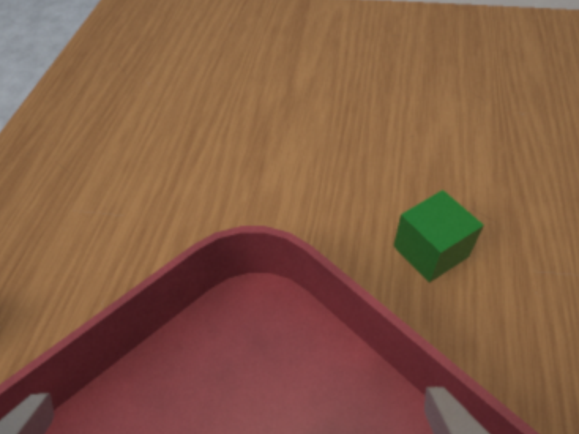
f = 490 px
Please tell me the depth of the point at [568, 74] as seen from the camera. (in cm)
41.6 centimetres

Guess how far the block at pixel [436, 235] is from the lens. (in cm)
28.0 centimetres

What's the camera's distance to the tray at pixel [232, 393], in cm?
25.8 centimetres

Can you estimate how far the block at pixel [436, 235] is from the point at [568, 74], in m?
0.238 metres

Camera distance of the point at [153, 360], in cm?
27.1 centimetres

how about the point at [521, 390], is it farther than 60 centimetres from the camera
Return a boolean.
false

